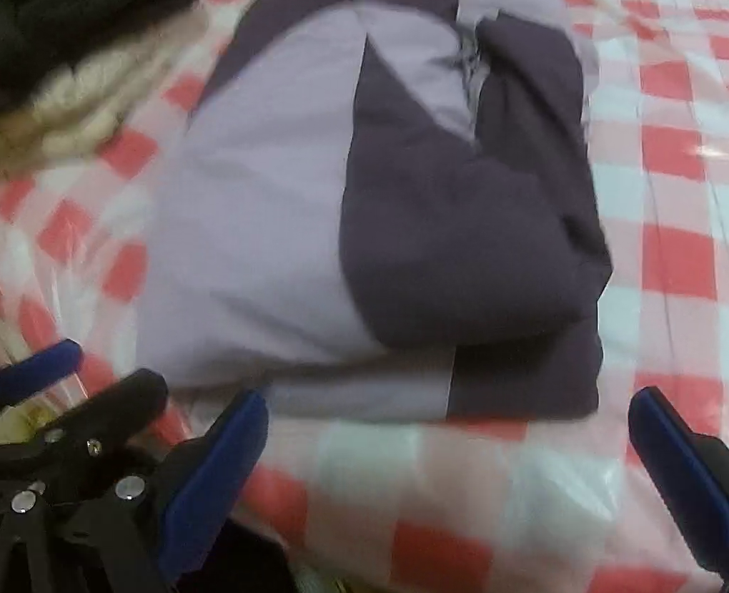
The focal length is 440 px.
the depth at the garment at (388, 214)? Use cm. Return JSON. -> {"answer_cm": 15.8}
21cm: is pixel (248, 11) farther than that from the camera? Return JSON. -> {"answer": true}
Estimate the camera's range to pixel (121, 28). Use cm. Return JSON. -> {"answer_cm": 39.1}
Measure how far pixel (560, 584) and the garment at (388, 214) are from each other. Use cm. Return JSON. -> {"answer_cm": 20.7}
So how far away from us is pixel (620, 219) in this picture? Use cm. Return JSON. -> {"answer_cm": 26.3}
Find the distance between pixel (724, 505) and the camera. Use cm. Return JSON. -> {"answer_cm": 5.3}
